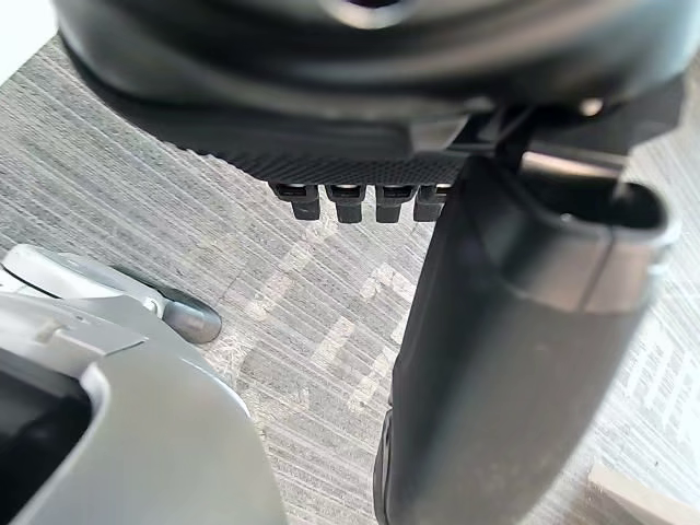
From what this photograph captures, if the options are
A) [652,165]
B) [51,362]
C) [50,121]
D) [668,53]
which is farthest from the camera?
[652,165]

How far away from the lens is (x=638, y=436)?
1035 millimetres

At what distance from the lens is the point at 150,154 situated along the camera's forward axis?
1.674 feet

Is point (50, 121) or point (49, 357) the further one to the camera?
point (50, 121)

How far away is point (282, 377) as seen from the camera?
60.1 cm

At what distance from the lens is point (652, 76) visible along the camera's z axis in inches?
1.57

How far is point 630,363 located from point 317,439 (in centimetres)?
98.3

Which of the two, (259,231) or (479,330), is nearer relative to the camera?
(479,330)

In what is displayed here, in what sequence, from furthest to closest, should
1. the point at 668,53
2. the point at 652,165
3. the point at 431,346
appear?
the point at 652,165
the point at 431,346
the point at 668,53

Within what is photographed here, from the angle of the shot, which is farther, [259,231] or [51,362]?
[259,231]

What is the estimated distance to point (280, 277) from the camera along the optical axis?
1.945 feet

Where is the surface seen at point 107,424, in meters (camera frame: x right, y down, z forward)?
(-0.050, 0.028, 0.063)

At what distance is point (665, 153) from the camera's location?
104.1 cm

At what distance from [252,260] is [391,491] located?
538 mm

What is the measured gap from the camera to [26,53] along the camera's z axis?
437 millimetres

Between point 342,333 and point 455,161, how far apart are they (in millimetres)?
599

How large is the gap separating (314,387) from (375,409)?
14.2 centimetres

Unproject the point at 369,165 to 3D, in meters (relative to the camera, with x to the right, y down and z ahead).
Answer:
(0.001, -0.023, 0.067)

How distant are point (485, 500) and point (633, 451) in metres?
1.368

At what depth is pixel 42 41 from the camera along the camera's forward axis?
446mm

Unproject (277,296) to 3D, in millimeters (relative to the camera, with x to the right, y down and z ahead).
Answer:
(-158, 32, 592)

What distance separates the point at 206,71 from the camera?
0.137 ft

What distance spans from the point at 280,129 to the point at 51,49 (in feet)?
2.216
